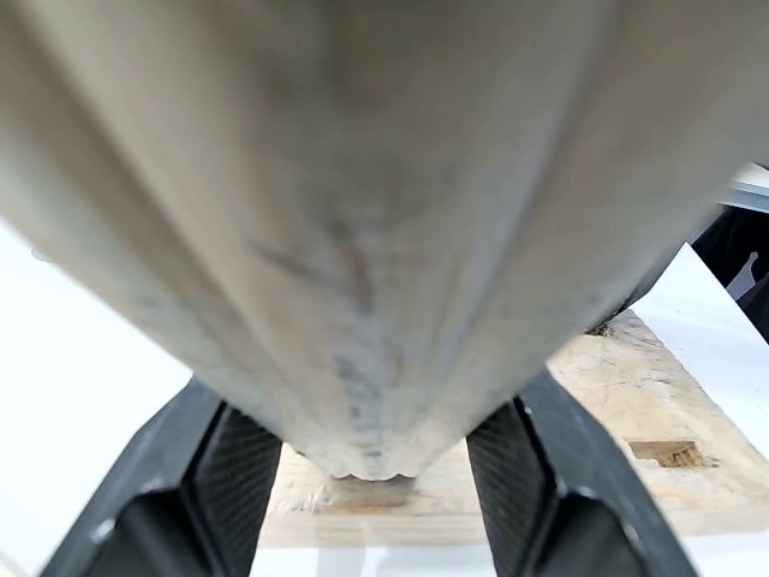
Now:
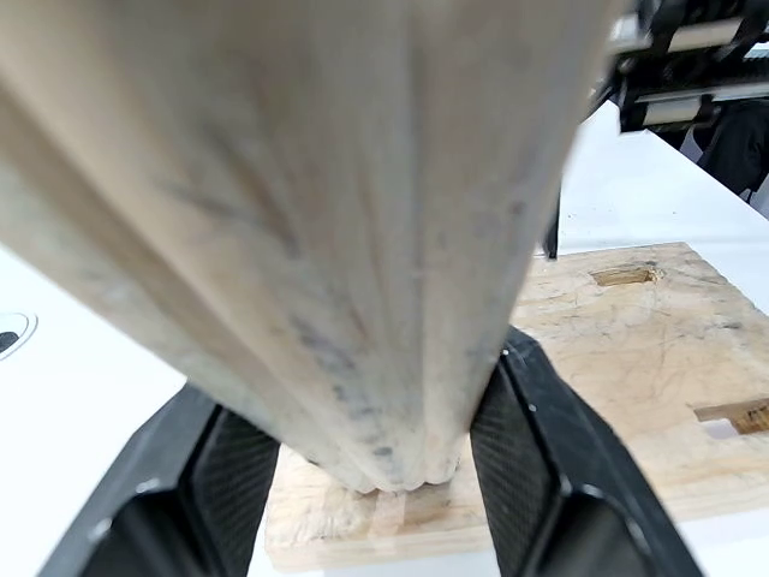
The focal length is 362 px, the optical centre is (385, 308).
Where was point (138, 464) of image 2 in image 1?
on the gripper
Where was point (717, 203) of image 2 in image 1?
[725, 319]
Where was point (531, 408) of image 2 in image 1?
on the gripper
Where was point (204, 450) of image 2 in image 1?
on the gripper
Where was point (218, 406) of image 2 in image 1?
on the gripper
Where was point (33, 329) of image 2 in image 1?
hidden
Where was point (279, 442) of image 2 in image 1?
on the gripper
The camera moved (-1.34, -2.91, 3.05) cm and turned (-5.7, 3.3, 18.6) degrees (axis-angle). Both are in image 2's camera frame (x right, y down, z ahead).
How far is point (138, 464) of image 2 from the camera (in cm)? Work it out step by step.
Match in image 1: it moves with the camera, so can't triangulate
Depth: about 5.6 cm
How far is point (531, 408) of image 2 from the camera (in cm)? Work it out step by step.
Match in image 1: it moves with the camera, so can't triangulate
Depth: about 5.9 cm
